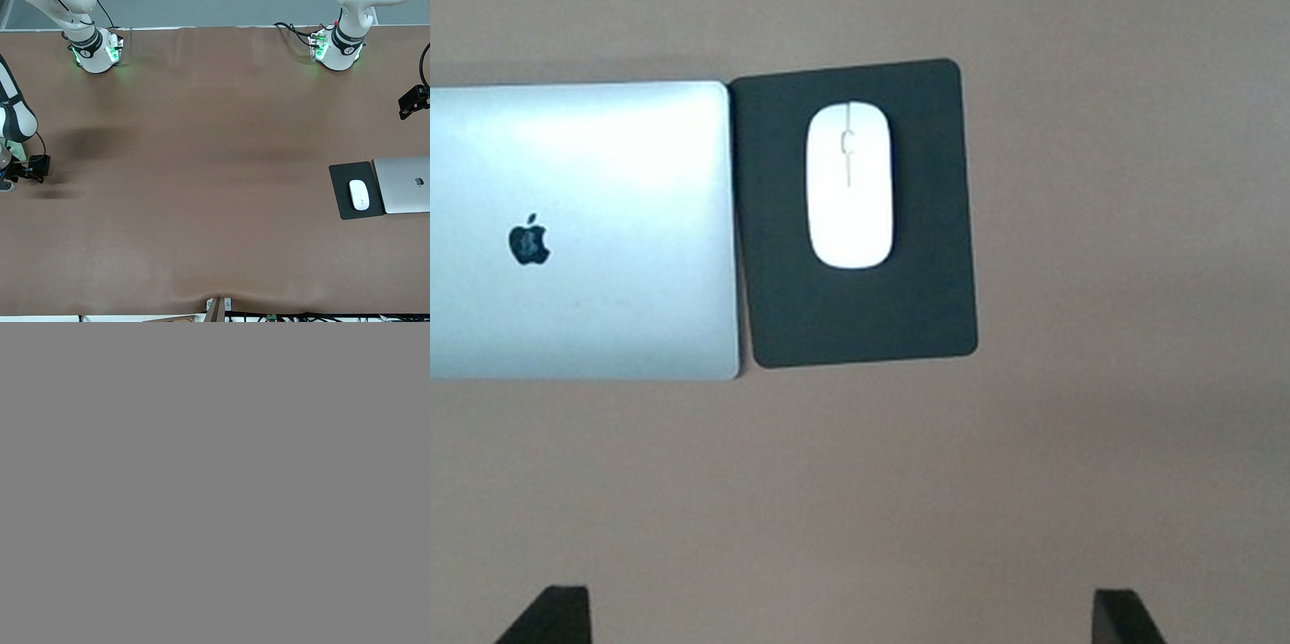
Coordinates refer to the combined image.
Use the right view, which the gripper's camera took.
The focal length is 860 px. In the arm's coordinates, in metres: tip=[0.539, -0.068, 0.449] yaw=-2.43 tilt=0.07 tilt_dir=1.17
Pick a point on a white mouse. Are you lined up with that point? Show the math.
White mouse: at (851, 183)
Where the gripper would land: (920, 322)
Offset right in the picture ≈ -0.044 m
Offset up in the picture ≈ 0.099 m
Picture right, in the arm's axes = (cos(yaw), sin(yaw)) = (cos(-2.43), sin(-2.43)) = (-0.757, -0.653)
Picture up, in the arm's axes = (-sin(yaw), cos(yaw)) = (0.653, -0.757)
Move = offset right × picture right + offset up × picture up = -0.044 × (-0.757, -0.653) + 0.099 × (0.653, -0.757) = (0.098, -0.046) m
Target = tip + move = (0.539, -0.068) + (0.098, -0.046) = (0.637, -0.114) m
Length of the move = √(0.098² + (-0.046)²) = 0.108 m
Lined up (within 0.02 m)? 0.108 ≥ 0.02, so no
